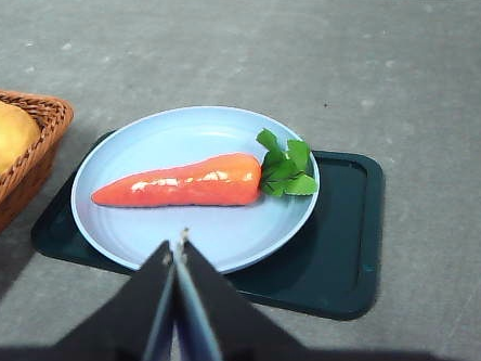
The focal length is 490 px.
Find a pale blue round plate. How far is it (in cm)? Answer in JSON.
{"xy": [146, 227], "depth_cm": 38.8}
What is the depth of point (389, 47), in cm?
57.6
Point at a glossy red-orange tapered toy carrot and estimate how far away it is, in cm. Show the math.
Location: (183, 180)
Opposite edges: (111, 181), (259, 179)
Size in the image = sqrt((259 - 111)^2 + (181 - 179)^2) = 148 px
Actual size ≈ 11.9 cm
Distance = focal length * actual size / size in the image = 490 * 11.9 / 148 = 39.4 cm
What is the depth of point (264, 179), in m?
0.38
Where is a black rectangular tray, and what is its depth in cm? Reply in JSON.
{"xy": [340, 247], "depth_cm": 35.5}
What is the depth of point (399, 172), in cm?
41.3
